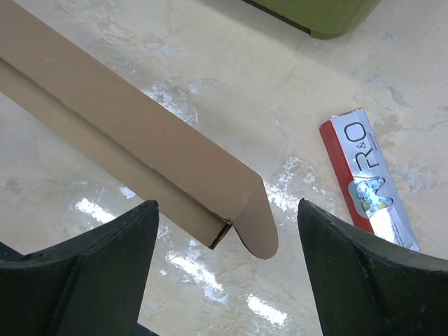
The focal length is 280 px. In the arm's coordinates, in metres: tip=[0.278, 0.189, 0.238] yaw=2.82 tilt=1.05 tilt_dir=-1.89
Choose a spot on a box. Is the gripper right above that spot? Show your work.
Box: at (211, 194)
Spot straight below the gripper: (227, 207)
Error right in the image ≈ -0.010 m
Error up in the image ≈ 0.008 m
Image right, in the arm's axes = (cos(yaw), sin(yaw)) = (cos(2.82), sin(2.82)) = (-0.949, 0.316)
Image up, in the arm's axes = (-sin(yaw), cos(yaw)) = (-0.316, -0.949)
Move = error right × image right + error up × image up = -0.010 × (-0.949, 0.316) + 0.008 × (-0.316, -0.949) = (0.007, -0.011) m
New position = tip + move = (0.278, 0.189) + (0.007, -0.011) = (0.285, 0.178) m
Length of the move = √(0.007² + (-0.011)²) = 0.013 m
Lined up (within 0.02 m)? 0.013 < 0.02, so yes
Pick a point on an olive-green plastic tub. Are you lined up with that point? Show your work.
Olive-green plastic tub: at (327, 19)
Spot straight below the gripper: (227, 207)
Error right in the image ≈ 0.124 m
Error up in the image ≈ 0.244 m
Image right, in the arm's axes = (cos(yaw), sin(yaw)) = (cos(2.82), sin(2.82)) = (-0.949, 0.316)
Image up, in the arm's axes = (-sin(yaw), cos(yaw)) = (-0.316, -0.949)
Move = error right × image right + error up × image up = 0.124 × (-0.949, 0.316) + 0.244 × (-0.316, -0.949) = (-0.195, -0.192) m
New position = tip + move = (0.278, 0.189) + (-0.195, -0.192) = (0.083, -0.003) m
Length of the move = √((-0.195)² + (-0.192)²) = 0.274 m
Lined up (within 0.02 m)? 0.274 ≥ 0.02, so no
